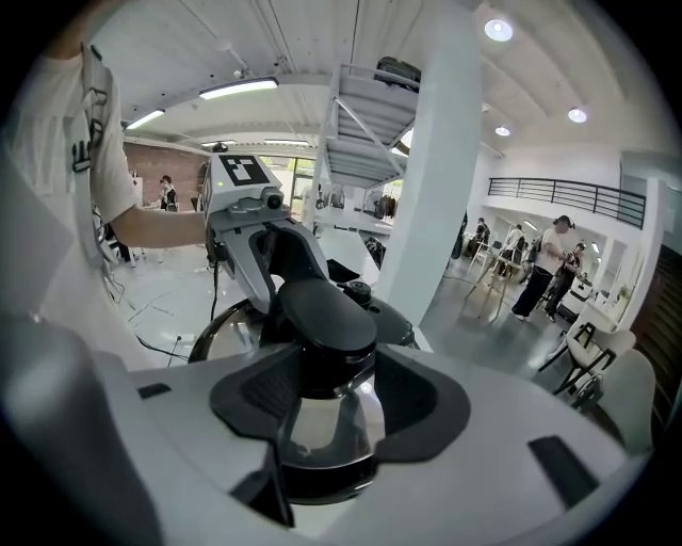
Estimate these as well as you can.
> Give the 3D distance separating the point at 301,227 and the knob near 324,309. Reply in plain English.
As the crow flies, the point at 301,227 to the knob near 324,309 is 13.2 centimetres.
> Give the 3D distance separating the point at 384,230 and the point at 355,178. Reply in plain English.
As the crow flies, the point at 384,230 to the point at 355,178 is 115.9 centimetres.
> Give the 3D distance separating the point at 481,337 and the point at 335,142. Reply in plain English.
As the crow flies, the point at 481,337 to the point at 335,142 is 216.4 centimetres.
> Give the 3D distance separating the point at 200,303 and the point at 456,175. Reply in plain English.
As the crow flies, the point at 200,303 to the point at 456,175 is 224.9 centimetres.
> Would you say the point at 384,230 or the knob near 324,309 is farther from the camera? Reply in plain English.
As for the point at 384,230 and the knob near 324,309, the farther away is the point at 384,230.
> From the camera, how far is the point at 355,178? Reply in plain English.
The camera sees the point at 355,178 at a depth of 170.6 centimetres.
